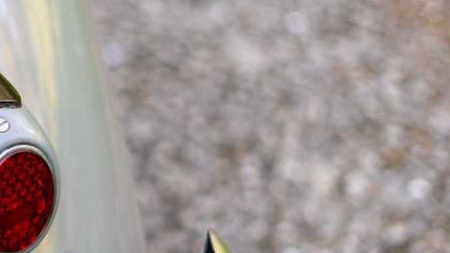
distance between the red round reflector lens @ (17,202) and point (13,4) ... 131 mm.
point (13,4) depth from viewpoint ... 1089 mm.
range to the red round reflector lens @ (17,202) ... 1021 mm.
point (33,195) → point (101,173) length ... 100 mm.
